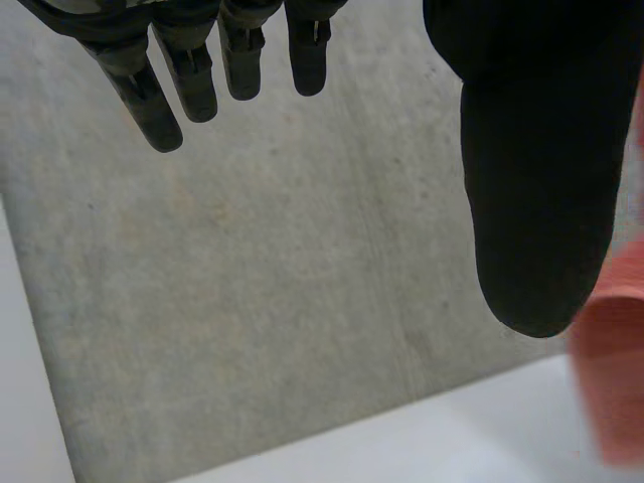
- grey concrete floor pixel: column 252, row 282
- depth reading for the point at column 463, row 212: 28 inches
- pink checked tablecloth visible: NO
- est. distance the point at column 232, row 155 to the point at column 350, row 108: 9 inches
